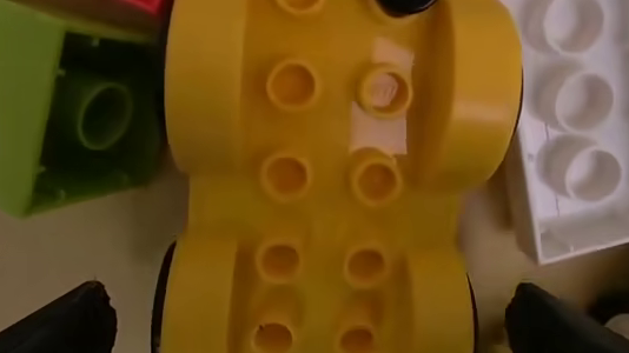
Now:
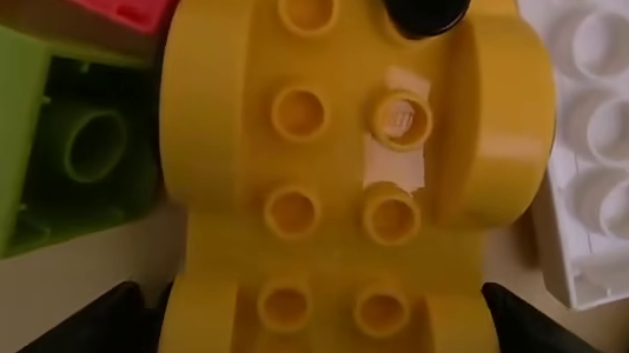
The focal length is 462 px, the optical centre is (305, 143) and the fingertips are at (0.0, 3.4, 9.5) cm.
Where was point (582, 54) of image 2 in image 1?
[553, 31]
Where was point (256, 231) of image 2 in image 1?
[253, 193]
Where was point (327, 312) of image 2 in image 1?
[318, 266]
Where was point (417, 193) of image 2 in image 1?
[399, 158]
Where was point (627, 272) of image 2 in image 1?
[589, 230]
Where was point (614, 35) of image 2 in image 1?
[582, 13]
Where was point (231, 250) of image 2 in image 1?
[229, 210]
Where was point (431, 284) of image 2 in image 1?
[412, 240]
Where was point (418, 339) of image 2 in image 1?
[400, 290]
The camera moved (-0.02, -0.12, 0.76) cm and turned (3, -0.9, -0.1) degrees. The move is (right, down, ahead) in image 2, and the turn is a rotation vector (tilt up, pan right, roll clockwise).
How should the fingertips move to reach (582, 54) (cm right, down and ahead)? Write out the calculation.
Same point in image 1: (553, 31)
Lens distortion: small, but the shift is too small to rely on once the turn is undone
Estimated depth ≈ 8.5 cm
Right of the camera = (x - centre x) * depth / focal length = (582 - 305) * 8.5 / 462 = 5.1 cm
Down from the camera = (y - centre y) * depth / focal length = (54 - 143) * 8.5 / 462 = -1.6 cm
Offset = (right, down, depth) - fingertips = (5.1, -1.6, 8.5) - (0.0, 3.4, 9.5) = (5.1, -5.0, -1.0) cm
Between the fingers? no
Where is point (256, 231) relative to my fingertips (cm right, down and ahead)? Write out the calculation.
Same point in image 1: (253, 193)
Lens distortion: small
With the camera's turn undone = (253, 193) rotated by (-3, 0.9, 0.1) degrees = (260, 217)
Shift in y = 217 - 231 = -14 px
Pixels from centre = 217 - 143 = 74 px
Depth = (focal length * move down - pixels from centre * move ahead) / shift = (462 * (-0.12) - 74 * 0.76) / (-14) = (-55.44 - 56.24) / (-14) = -111.68 / (-14) = 8.0 cm
Right of the camera = (x - centre x) * depth / focal length = (256 - 305) * 8.0 / 462 = -0.8 cm
Down from the camera = (y - centre y) * depth / focal length = (231 - 143) * 8.0 / 462 = 1.5 cm
Offset = (right, down, depth) - fingertips = (-0.8, 1.5, 8.0) - (0.0, 3.4, 9.5) = (-0.8, -1.9, -1.5) cm
Between the fingers? no
